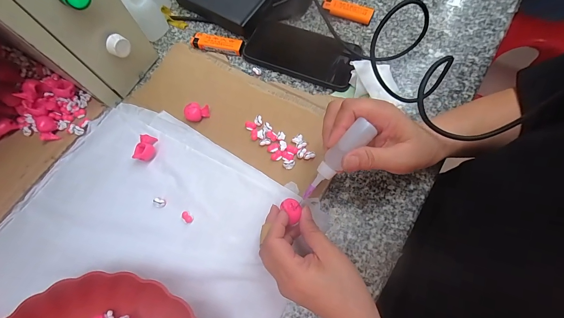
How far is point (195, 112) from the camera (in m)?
0.350
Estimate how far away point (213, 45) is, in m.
0.412
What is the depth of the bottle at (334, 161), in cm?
25.3
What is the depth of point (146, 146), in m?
0.333
